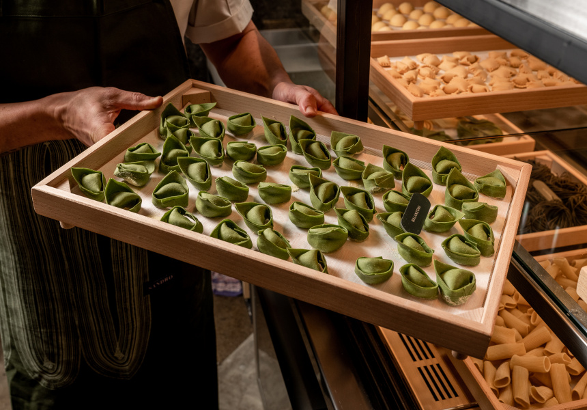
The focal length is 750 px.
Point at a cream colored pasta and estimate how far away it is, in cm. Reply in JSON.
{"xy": [560, 383], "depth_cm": 97.4}
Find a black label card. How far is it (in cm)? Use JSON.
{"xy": [416, 214], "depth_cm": 89.7}
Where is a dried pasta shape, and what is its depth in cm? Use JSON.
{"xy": [454, 283], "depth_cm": 81.1}
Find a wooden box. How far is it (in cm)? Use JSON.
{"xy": [284, 272], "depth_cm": 81.3}
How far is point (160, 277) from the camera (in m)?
1.297
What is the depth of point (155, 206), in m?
0.952
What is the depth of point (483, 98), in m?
1.255
